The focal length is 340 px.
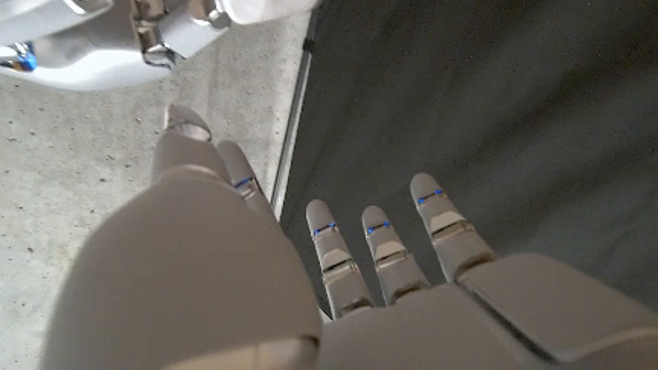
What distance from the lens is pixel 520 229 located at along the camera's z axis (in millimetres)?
506

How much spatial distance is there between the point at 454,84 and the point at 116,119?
638mm

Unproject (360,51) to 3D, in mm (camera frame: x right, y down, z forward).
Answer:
(61, -242, 715)

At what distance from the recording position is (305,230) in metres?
0.910

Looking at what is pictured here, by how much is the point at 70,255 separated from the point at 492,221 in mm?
851

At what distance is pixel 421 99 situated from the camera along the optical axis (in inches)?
24.02

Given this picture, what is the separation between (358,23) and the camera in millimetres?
716

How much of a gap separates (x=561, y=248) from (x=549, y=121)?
0.161m

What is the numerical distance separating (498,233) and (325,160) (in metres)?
0.418

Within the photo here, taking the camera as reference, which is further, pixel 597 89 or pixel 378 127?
pixel 378 127

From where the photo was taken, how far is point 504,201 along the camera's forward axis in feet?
1.702

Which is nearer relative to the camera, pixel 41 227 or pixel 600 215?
pixel 600 215

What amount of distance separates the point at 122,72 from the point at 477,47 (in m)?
0.487

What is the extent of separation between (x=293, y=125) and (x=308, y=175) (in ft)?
0.436

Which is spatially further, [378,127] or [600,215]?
[378,127]

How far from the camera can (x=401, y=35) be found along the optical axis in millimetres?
635

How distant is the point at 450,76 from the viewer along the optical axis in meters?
0.568

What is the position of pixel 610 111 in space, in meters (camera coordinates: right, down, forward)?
(0.334, -0.077, 0.424)

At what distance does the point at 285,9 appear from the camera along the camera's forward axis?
176 mm

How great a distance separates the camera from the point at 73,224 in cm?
70.5

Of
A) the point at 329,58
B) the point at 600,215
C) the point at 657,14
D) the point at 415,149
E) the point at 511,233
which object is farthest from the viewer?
the point at 329,58

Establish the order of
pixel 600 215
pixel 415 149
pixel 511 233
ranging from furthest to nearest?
pixel 415 149 > pixel 511 233 > pixel 600 215

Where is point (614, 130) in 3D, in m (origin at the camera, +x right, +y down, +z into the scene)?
(0.339, -0.057, 0.421)
